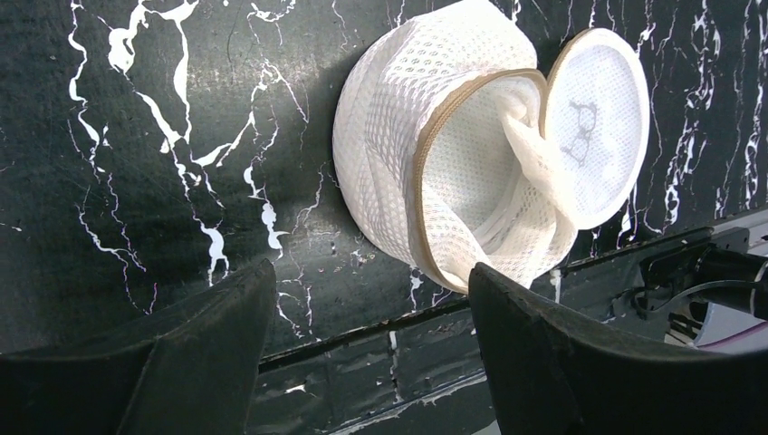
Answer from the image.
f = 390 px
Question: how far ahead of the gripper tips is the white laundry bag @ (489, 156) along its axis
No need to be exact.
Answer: 6 inches

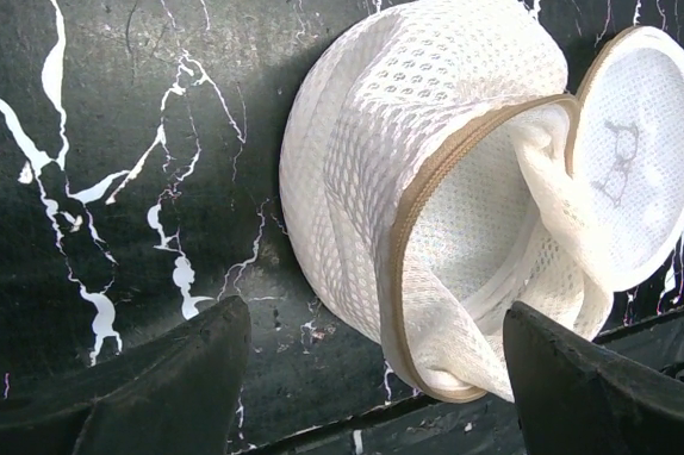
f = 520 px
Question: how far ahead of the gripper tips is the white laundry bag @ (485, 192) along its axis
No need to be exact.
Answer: 5 inches

